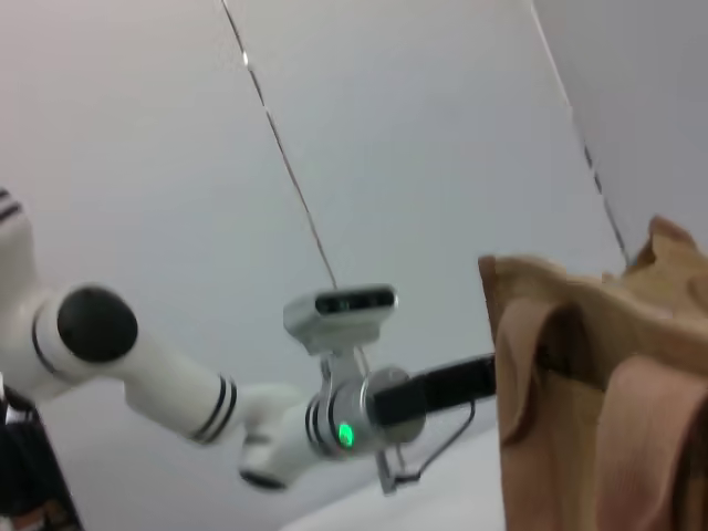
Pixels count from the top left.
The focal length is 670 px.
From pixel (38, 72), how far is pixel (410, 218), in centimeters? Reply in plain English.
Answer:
The direct distance between pixel (38, 72) and pixel (410, 218) works out to 52.5 cm.
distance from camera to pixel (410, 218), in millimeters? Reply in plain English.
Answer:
Pixel (410, 218) has a depth from the camera of 952 mm.
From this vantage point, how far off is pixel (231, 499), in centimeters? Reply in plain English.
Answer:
The depth of pixel (231, 499) is 86.2 cm.
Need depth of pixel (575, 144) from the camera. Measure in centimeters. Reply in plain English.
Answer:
From the lens, pixel (575, 144) is about 100.3 cm away.
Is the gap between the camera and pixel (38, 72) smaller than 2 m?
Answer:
Yes.
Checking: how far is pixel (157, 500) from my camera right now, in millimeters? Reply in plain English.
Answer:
Pixel (157, 500) sits 845 mm from the camera.
